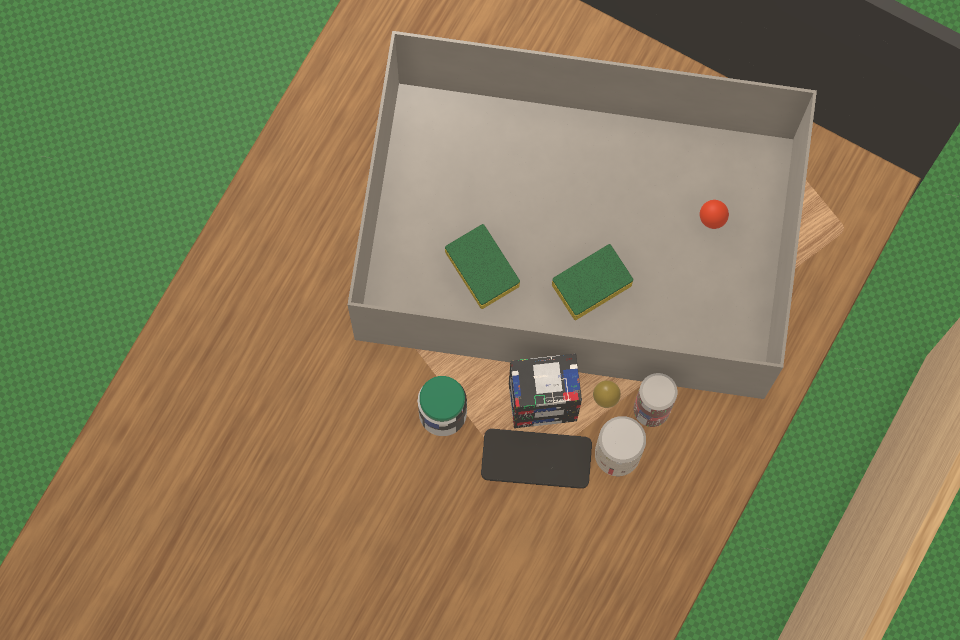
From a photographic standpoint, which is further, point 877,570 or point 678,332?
point 678,332

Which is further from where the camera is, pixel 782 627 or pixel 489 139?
pixel 782 627

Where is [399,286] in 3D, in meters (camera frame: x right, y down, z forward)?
(-0.118, -0.049, 3.572)

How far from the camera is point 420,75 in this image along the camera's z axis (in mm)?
3591

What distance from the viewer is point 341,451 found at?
3519mm

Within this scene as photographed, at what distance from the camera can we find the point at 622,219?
3596 mm

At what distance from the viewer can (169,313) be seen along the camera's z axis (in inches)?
140.31

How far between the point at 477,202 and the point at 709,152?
35.2 cm

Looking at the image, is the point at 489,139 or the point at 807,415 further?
the point at 807,415

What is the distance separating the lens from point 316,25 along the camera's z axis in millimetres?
4586

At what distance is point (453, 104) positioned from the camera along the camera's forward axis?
11.927 ft

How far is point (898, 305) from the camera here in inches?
175.96

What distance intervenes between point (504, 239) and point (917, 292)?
1173 mm

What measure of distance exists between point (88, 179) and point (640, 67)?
1.451 meters

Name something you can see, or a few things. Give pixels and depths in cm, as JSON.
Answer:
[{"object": "ball", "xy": [714, 214], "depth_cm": 355.5}, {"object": "phone", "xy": [536, 458], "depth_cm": 350.9}]

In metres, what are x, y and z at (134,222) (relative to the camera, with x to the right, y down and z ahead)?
(-0.636, -0.179, 4.498)

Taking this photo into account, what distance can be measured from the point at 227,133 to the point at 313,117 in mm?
933

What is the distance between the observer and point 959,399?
334.4cm
